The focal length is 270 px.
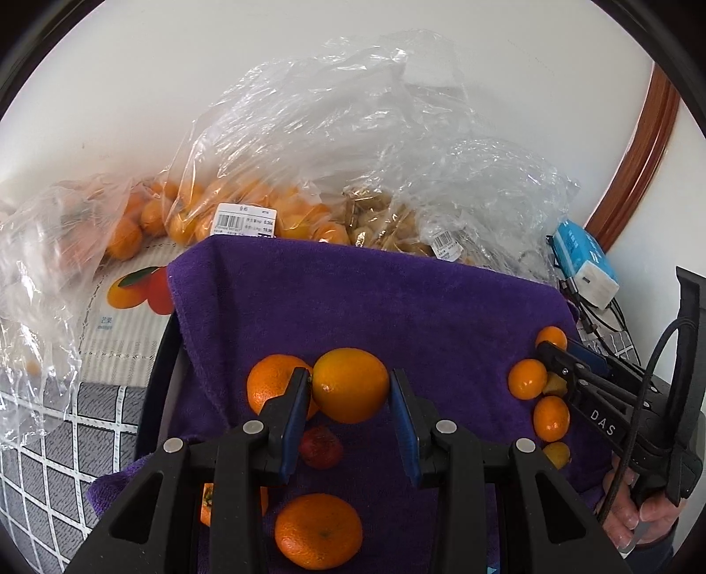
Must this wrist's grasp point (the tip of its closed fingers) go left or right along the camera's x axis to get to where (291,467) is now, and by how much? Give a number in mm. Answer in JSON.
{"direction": "left", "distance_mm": 17}

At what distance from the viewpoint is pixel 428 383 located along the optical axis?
17.2 centimetres

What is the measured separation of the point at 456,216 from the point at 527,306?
0.111 m

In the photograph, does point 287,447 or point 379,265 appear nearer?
point 287,447

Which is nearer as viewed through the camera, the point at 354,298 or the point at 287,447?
the point at 287,447

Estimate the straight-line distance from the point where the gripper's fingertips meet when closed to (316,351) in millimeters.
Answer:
47

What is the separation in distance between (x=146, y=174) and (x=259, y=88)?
16.2 centimetres

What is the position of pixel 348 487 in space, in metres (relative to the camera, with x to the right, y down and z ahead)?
(0.000, 0.098, 0.123)

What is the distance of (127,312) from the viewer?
0.163m

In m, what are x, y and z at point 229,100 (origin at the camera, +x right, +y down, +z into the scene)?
(-0.100, -0.174, 0.163)

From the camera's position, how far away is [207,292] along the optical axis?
153 mm

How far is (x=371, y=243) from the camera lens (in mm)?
224

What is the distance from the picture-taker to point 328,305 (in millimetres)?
194

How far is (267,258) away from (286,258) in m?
0.013

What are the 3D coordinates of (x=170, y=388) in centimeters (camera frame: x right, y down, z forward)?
(-10.1, 4.7, 12.5)

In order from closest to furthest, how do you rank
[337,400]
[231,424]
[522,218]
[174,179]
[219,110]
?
[337,400] → [231,424] → [219,110] → [174,179] → [522,218]

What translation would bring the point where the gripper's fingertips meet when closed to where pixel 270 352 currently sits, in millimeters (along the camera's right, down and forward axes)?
(-49, -6, 34)

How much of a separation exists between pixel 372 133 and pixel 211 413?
0.260 meters

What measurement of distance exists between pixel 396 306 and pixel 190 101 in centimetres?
28.8

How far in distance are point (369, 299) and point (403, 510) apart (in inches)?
5.78

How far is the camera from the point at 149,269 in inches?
7.53

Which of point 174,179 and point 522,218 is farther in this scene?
point 522,218

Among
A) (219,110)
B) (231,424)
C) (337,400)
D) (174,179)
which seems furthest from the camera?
(174,179)

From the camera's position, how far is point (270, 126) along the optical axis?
0.634 feet

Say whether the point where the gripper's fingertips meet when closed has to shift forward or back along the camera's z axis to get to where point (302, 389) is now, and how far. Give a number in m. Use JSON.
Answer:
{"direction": "back", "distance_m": 0.033}

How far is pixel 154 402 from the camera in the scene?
0.107 meters

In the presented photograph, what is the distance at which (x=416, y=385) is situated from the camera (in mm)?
169
